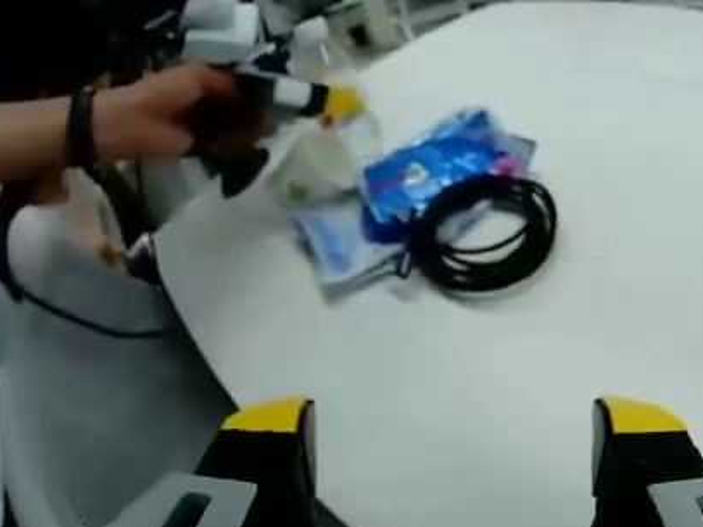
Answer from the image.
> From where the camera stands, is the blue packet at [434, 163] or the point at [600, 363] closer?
the point at [600, 363]
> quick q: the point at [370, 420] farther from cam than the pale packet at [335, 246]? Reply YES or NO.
NO
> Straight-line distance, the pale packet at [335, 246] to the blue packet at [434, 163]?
11.1 centimetres
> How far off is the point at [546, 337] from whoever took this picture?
18.4 centimetres
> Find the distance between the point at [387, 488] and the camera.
16.9 centimetres
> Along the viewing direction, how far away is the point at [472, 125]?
29.1 centimetres
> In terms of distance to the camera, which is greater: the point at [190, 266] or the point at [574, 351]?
the point at [190, 266]
